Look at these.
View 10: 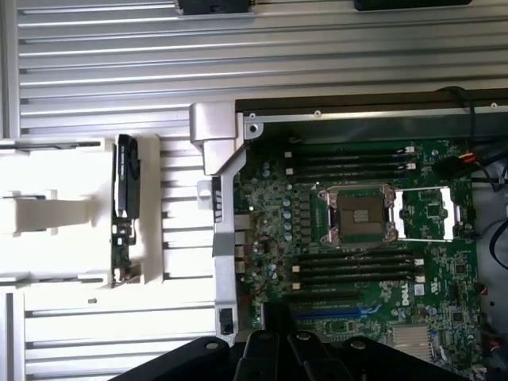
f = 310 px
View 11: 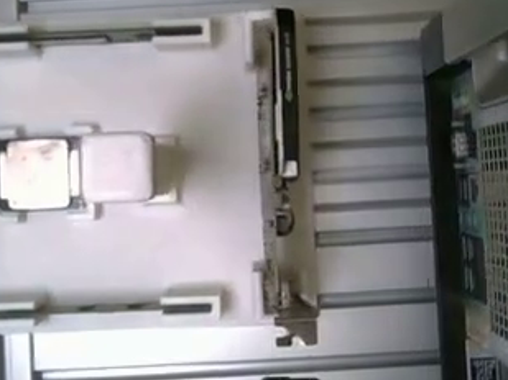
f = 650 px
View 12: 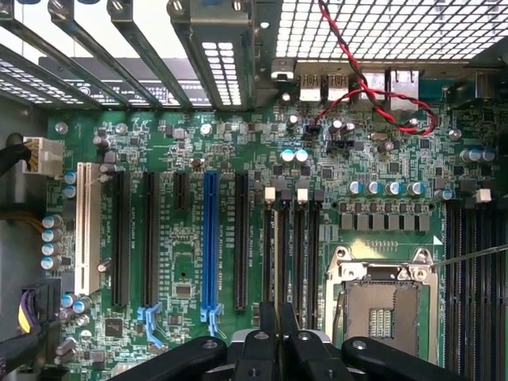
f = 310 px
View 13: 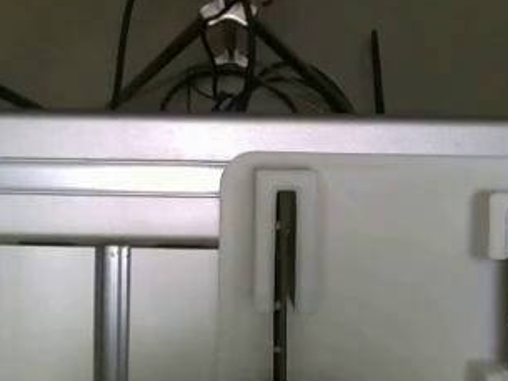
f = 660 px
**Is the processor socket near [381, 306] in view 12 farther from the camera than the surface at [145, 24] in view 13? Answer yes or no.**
No.

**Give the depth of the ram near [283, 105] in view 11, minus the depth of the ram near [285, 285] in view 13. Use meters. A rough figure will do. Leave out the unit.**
0.16

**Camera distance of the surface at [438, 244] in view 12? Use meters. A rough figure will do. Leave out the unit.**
0.21

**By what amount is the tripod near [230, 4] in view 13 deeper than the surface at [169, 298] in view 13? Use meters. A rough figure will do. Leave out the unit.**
0.44

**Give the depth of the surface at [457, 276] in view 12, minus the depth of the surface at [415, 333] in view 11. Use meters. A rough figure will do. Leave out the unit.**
-0.21

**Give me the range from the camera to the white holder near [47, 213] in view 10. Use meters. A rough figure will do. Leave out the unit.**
0.31

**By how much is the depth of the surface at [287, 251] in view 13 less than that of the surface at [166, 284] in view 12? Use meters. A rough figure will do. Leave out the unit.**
0.04

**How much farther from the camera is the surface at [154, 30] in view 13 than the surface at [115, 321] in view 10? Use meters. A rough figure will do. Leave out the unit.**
0.63

